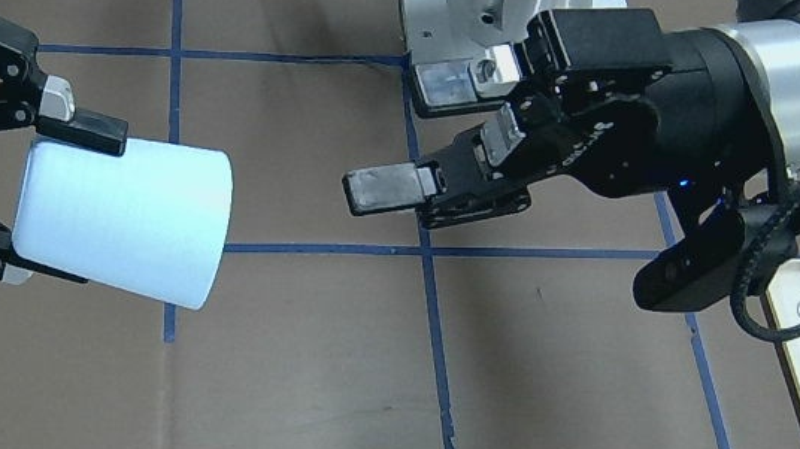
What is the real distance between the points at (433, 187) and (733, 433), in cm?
53.3
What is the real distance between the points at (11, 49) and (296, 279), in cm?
55.3
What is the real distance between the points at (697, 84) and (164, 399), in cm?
53.6
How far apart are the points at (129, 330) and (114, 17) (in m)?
0.383
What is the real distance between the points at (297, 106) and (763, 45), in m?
0.620
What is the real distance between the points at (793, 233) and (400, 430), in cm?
48.0
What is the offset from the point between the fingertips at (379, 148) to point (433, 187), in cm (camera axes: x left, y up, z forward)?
-3.3, -1.0, 5.3
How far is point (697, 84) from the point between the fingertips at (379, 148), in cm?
14.4
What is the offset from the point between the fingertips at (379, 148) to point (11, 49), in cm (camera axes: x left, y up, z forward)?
15.5, 3.4, -3.3
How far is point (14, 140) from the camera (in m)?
0.446
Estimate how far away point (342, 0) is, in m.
1.141
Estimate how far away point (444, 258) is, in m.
0.983
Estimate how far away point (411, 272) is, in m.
0.969
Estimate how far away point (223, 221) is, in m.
0.440
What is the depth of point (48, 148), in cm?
43.4
